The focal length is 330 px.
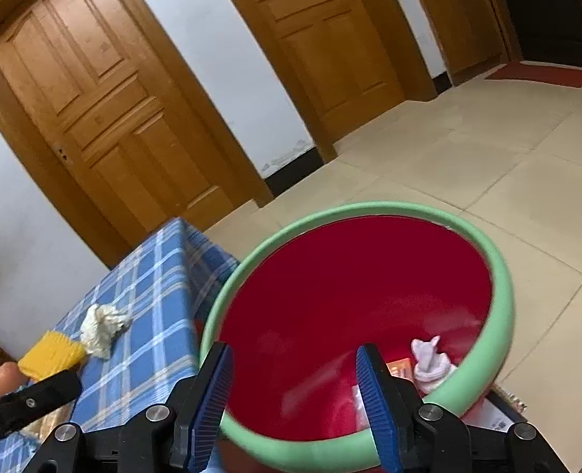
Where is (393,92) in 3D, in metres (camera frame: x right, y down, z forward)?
(0.705, -1.020, 2.043)

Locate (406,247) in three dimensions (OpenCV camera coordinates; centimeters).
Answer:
(11.1, 0.9, 30.1)

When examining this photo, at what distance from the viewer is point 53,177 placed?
4.571ft

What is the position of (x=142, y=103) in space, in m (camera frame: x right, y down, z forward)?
(-0.810, -0.744, 1.553)

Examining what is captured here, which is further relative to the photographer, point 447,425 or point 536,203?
point 536,203

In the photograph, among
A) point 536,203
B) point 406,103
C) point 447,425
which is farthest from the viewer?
point 406,103

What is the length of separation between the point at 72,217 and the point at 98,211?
0.768ft

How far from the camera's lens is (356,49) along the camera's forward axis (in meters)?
1.84

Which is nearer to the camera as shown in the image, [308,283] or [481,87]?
[308,283]

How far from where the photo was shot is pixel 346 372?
0.39 metres

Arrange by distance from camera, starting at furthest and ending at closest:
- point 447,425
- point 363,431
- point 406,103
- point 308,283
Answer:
point 406,103, point 308,283, point 363,431, point 447,425

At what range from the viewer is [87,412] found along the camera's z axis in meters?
0.24

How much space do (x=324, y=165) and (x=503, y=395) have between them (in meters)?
1.65

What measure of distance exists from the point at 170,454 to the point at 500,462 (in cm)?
8.3

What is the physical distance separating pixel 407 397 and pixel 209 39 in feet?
5.57

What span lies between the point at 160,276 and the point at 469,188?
1104 millimetres

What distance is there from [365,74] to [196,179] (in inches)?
50.28

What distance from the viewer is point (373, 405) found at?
0.290 ft

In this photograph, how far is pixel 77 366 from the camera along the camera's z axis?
0.31 m

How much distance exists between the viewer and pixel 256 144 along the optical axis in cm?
165.9

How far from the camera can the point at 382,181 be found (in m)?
1.41

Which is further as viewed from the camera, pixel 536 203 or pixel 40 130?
pixel 40 130

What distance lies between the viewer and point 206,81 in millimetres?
1441
